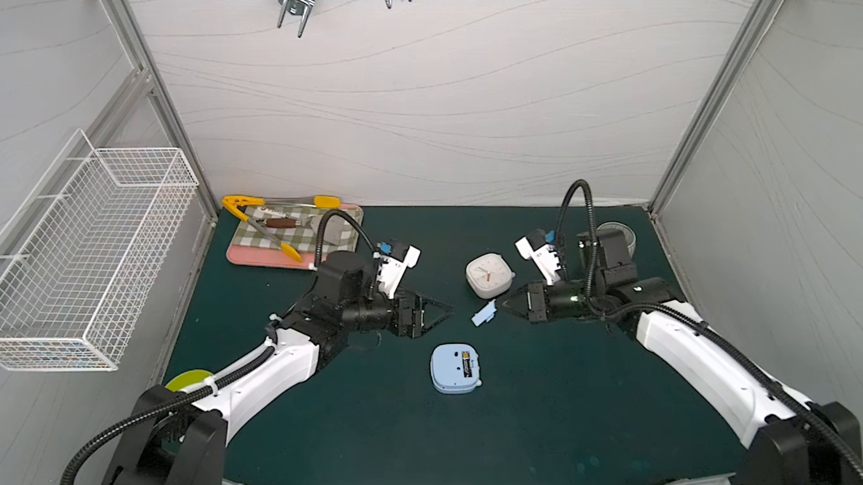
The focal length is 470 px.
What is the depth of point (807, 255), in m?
0.80
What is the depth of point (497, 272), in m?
1.07
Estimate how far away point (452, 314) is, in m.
0.76
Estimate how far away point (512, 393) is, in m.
0.92
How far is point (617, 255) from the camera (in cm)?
66.3
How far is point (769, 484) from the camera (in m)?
0.43
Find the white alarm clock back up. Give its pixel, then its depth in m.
(490, 274), 1.063 m
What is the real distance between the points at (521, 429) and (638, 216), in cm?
69.6
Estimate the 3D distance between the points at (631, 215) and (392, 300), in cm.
83.1
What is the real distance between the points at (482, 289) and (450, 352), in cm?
18.1
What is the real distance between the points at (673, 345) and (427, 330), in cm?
33.6
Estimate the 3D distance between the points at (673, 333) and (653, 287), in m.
0.08
